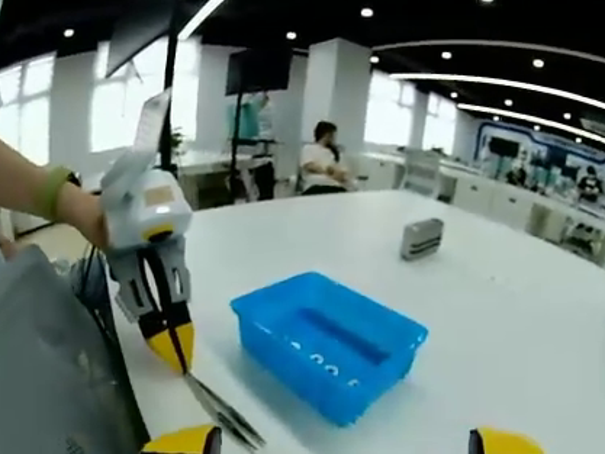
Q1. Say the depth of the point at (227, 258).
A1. 0.5 meters

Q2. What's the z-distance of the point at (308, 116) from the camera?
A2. 4.3 meters

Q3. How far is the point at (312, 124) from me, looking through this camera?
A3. 4.3 meters

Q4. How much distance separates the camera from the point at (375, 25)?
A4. 3.4 meters

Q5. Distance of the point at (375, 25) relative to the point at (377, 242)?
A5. 4.0 meters

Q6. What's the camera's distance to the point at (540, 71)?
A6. 3.1 meters

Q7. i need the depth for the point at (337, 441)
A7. 0.2 meters

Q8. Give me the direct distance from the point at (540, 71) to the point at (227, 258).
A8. 5.1 meters

